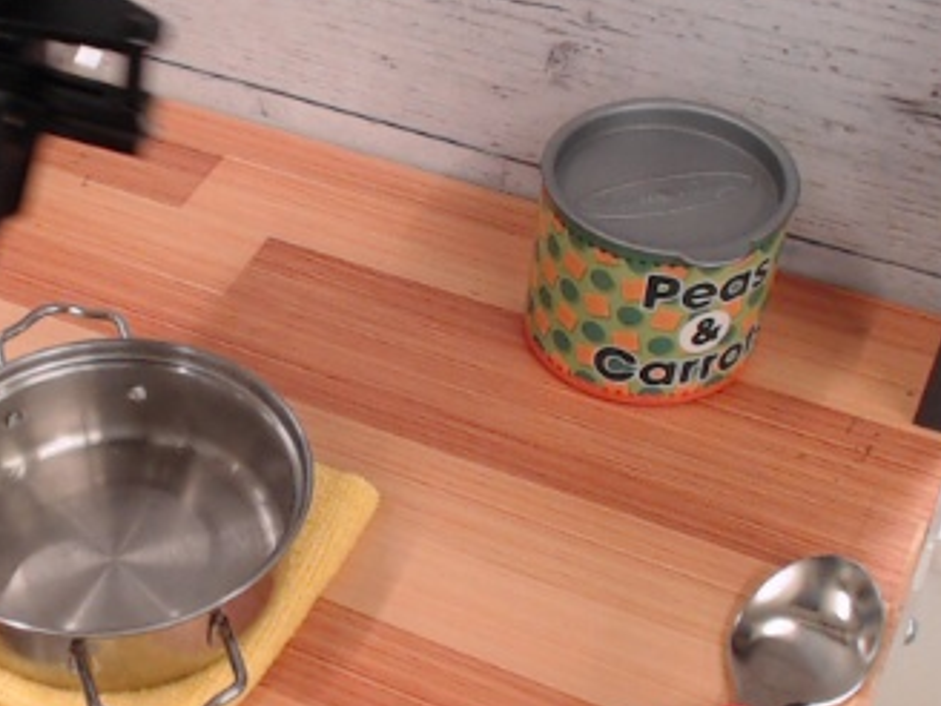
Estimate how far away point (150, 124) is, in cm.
37.4
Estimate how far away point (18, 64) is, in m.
0.364
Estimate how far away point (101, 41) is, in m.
0.353
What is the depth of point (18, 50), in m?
0.366
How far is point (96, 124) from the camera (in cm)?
37.0
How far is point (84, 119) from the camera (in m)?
0.369
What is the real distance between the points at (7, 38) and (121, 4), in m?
0.026
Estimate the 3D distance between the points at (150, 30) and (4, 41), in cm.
3.3
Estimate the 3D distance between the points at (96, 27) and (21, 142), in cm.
3.2
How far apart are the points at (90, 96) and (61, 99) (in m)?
0.006
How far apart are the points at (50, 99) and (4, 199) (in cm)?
2.6
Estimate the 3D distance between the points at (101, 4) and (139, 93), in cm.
2.0
